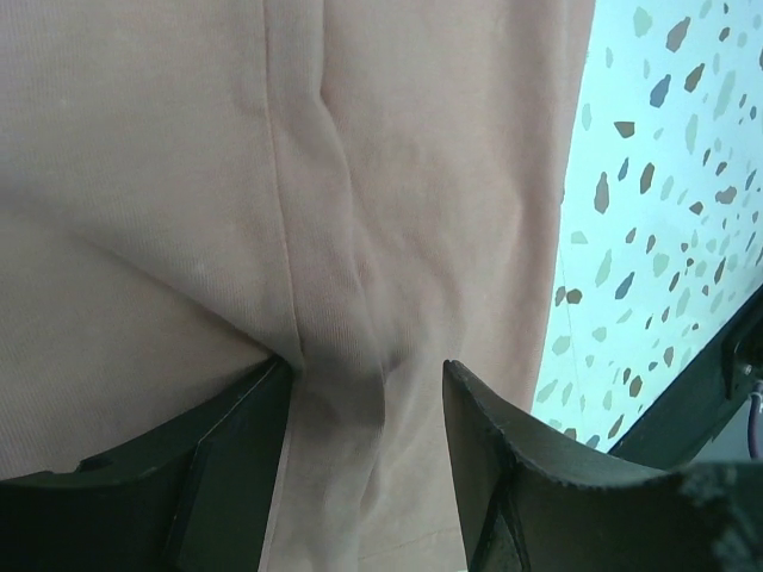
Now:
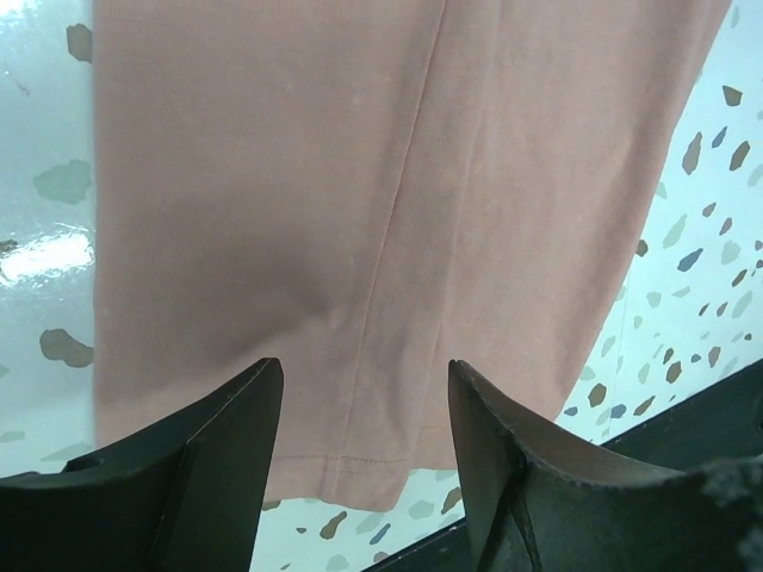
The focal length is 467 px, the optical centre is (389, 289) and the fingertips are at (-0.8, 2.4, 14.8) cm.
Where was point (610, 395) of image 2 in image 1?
[581, 432]
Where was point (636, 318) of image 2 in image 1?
[587, 358]
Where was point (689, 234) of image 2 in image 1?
[618, 264]
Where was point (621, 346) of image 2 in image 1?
[580, 387]
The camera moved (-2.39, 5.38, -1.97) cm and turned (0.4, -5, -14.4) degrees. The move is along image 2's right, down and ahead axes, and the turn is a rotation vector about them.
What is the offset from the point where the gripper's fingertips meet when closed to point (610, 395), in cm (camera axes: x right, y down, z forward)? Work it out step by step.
In image 1: (581, 432)
Lens distortion: small
Without the rotation = (581, 432) rotated by (-0.4, 5, 14.4) degrees = (586, 491)
Parallax in y = 491 - 395 = 96 px
Pixels from centre = 491 - 289 = 202 px
Depth = (focal length × move down - pixels from centre × move ahead) / parallax = (467 × 5.38 - 202 × (-1.97)) / 96 = (2512.46 - (-397.94)) / 96 = 2910.4 / 96 = 30.3 cm
Right of the camera ≈ 14.6 cm
Down from the camera ≈ 6.9 cm
From the fingertips = (right, down, depth) - fingertips = (14.6, 6.9, 30.3) - (-0.8, 2.4, 14.8) = (15.4, 4.5, 15.5) cm
Between the fingers? no
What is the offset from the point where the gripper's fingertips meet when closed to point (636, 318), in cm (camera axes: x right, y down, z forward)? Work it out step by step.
In image 1: (587, 358)
Lens distortion: small
Without the rotation = (587, 358) rotated by (-0.4, 5, 14.4) degrees = (612, 418)
Parallax in y = 418 - 318 = 100 px
Pixels from centre = 418 - 289 = 129 px
Depth = (focal length × move down - pixels from centre × move ahead) / parallax = (467 × 5.38 - 129 × (-1.97)) / 100 = (2512.46 - (-254.13)) / 100 = 2766.59 / 100 = 27.7 cm
Right of the camera ≈ 14.9 cm
Down from the camera ≈ 1.7 cm
From the fingertips = (right, down, depth) - fingertips = (14.9, 1.7, 27.7) - (-0.8, 2.4, 14.8) = (15.7, -0.7, 12.9) cm
Between the fingers? no
